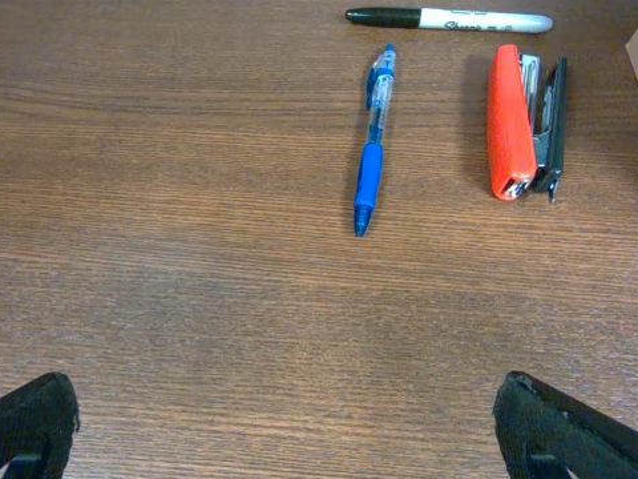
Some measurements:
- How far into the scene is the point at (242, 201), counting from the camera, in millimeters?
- Approx. 240 mm.
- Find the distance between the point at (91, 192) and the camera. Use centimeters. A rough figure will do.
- Approx. 24 cm.
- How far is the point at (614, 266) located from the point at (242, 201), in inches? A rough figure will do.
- Approx. 8 in.
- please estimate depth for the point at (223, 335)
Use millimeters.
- Approx. 205 mm.
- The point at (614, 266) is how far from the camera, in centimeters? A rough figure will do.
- Approx. 22 cm.
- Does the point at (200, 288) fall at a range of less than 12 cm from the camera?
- No.
